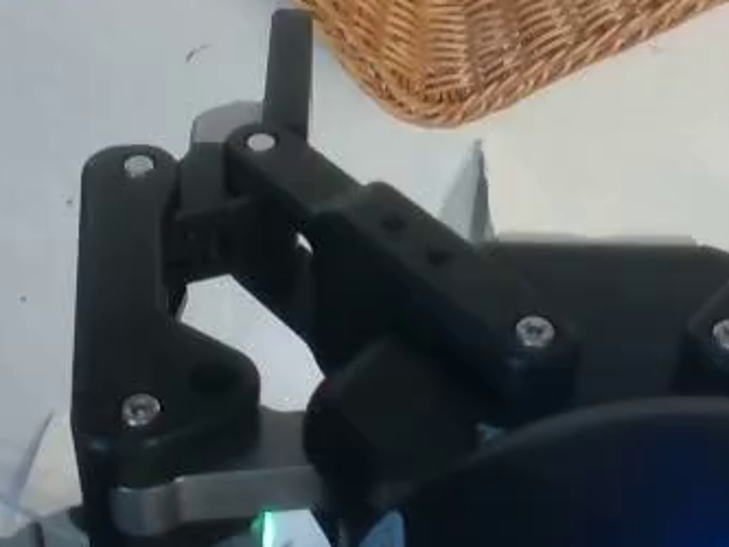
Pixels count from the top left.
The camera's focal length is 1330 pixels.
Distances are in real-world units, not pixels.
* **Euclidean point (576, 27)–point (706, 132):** 134 millimeters
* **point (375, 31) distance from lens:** 594 millimeters
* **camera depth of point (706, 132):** 686 millimeters
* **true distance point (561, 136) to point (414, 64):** 115 millimeters
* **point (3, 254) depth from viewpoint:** 760 millimeters
